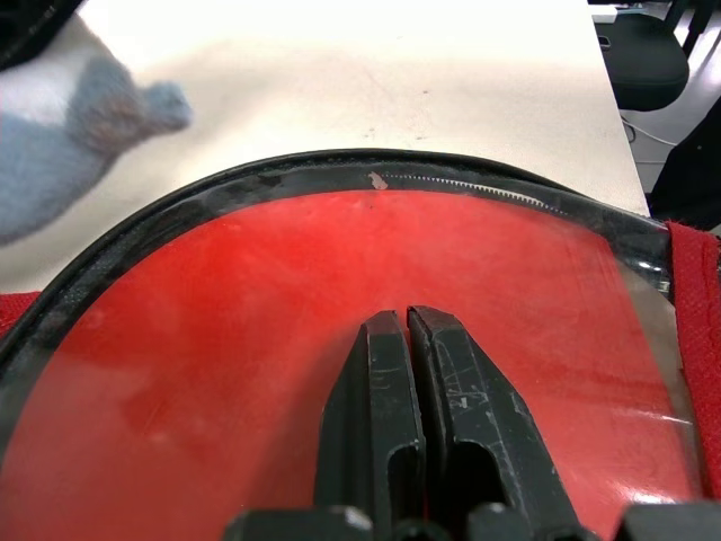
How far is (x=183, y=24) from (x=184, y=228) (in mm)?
172

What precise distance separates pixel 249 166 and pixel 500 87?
0.138 m

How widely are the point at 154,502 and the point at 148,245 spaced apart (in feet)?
0.214

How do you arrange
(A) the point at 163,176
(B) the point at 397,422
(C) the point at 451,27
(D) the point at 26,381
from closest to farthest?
(B) the point at 397,422 → (D) the point at 26,381 → (A) the point at 163,176 → (C) the point at 451,27

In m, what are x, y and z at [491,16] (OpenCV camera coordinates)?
(0.078, -0.154, 0.259)

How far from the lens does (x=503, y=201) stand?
0.132m

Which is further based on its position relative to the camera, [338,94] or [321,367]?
[338,94]

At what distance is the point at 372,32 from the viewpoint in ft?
0.780

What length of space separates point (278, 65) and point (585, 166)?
14.4cm

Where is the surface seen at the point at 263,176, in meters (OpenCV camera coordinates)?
(-0.029, -0.030, 0.133)

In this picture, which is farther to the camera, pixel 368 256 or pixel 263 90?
pixel 263 90

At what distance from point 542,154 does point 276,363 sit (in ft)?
0.448

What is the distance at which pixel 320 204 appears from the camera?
0.433ft

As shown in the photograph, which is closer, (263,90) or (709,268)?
(709,268)

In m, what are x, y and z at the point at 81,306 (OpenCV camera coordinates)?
(-0.071, 0.008, 0.111)

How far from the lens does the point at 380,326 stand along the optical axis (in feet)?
0.292

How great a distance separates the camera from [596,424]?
3.83 inches

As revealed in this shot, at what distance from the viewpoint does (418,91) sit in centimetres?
20.2

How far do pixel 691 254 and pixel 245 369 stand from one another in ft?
0.402

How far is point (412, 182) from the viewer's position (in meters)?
0.136

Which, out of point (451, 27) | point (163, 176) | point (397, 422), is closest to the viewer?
point (397, 422)

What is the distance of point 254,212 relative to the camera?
0.426 feet

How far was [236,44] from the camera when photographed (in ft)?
0.731
